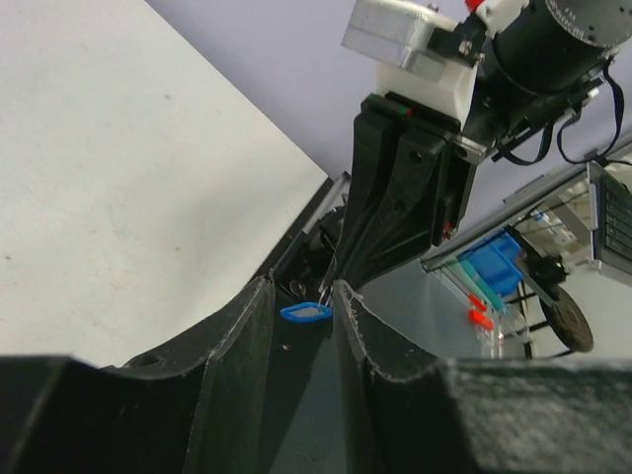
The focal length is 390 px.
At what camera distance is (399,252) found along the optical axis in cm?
27.2

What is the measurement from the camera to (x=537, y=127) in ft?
0.950

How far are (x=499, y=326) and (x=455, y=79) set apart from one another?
95.1cm

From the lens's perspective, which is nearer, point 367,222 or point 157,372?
point 157,372

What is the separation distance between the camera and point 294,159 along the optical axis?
0.838 metres

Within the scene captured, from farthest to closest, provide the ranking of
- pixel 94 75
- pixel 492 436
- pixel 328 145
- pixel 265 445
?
pixel 328 145 > pixel 94 75 > pixel 265 445 > pixel 492 436

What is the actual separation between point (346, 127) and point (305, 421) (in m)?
0.604

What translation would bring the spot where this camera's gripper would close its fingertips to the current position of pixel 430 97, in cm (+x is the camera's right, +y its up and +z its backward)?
(6.8, 9.5, -5.9)

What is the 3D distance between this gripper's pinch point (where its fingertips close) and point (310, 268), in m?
0.521

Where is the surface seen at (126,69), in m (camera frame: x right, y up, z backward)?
(-0.323, 0.297, -0.665)

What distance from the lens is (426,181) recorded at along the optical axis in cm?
21.0

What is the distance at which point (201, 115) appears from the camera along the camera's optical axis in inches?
28.50

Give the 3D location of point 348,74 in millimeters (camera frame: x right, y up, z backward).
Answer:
(70, 344, -798)

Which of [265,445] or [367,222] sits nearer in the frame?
[367,222]

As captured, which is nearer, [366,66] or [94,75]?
[94,75]

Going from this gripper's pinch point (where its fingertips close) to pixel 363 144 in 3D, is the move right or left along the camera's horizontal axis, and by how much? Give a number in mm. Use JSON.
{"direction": "right", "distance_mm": 34}

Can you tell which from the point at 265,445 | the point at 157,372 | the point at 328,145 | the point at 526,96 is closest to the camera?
the point at 157,372

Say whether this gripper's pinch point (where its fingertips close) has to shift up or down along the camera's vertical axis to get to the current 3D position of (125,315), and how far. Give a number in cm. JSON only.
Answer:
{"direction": "down", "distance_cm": 7.0}

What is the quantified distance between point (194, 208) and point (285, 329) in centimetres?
23.2

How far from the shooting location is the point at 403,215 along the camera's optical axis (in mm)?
228

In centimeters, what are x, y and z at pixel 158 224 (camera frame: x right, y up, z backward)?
(-21.9, 2.4, -54.5)

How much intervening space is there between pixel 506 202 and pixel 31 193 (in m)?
0.816

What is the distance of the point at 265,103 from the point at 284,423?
68.3 centimetres

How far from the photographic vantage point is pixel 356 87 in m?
0.805

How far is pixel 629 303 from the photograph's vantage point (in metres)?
2.194

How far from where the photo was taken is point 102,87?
0.610m

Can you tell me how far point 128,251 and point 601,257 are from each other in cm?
71.2
